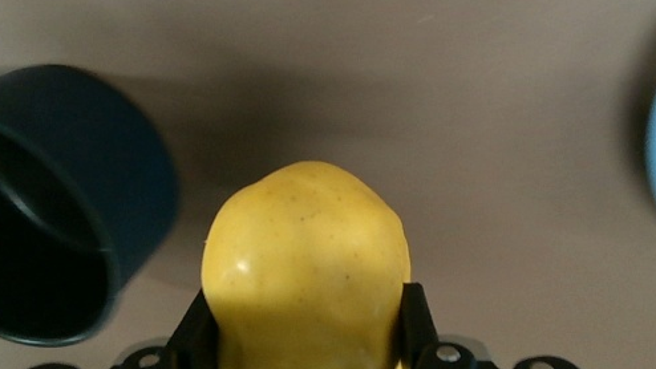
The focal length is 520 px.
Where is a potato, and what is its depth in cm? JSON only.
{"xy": [303, 278], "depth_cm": 12.8}
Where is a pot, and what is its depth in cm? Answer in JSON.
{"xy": [116, 185], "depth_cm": 28.8}
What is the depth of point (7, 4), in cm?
32.4
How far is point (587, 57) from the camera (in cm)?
26.2
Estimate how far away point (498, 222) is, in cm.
31.4
